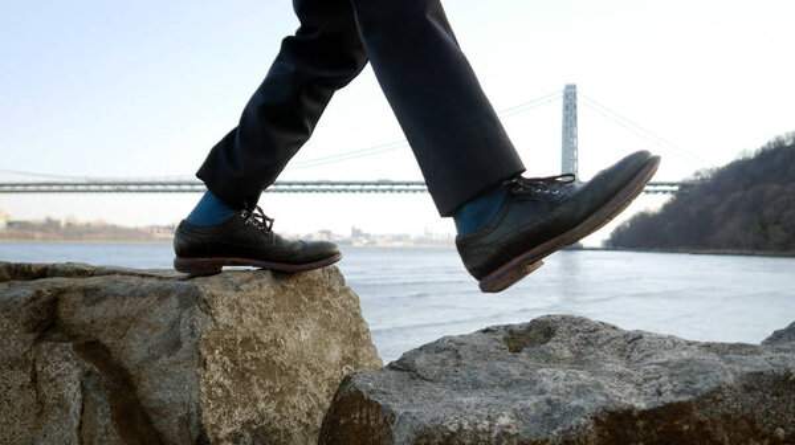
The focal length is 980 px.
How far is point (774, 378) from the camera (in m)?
1.17
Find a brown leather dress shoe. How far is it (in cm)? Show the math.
Location: (549, 220)
Edges: (464, 265), (657, 156)
Size in the image = √((657 - 464)² + (265 - 156)²) = 222 px
Real size ≈ 28.7 cm
Distance from the camera = focal length × real size / size in the image = 980 × 28.7 / 222 = 126.7 cm
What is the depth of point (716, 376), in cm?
118.0
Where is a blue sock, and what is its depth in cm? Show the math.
Location: (478, 209)
Edges: (456, 229), (506, 186)
Size in the image = √((506 - 456)² + (229 - 186)²) = 66 px
Real size ≈ 8.7 cm
Distance from the camera = focal length × real size / size in the image = 980 × 8.7 / 66 = 129.2 cm
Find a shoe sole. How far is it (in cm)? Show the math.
Location: (570, 236)
Edges: (484, 292), (659, 166)
Size in the image = √((659 - 484)² + (292 - 166)²) = 216 px
Real size ≈ 27.8 cm
Distance from the camera = focal length × real size / size in the image = 980 × 27.8 / 216 = 126.1 cm
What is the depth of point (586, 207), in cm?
124.7
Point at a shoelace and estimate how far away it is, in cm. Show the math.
Location: (541, 184)
Edges: (510, 187), (575, 179)
Size in the image = √((575 - 510)² + (187 - 179)²) = 65 px
Real size ≈ 8.7 cm
Distance from the camera = focal length × real size / size in the image = 980 × 8.7 / 65 = 131.2 cm
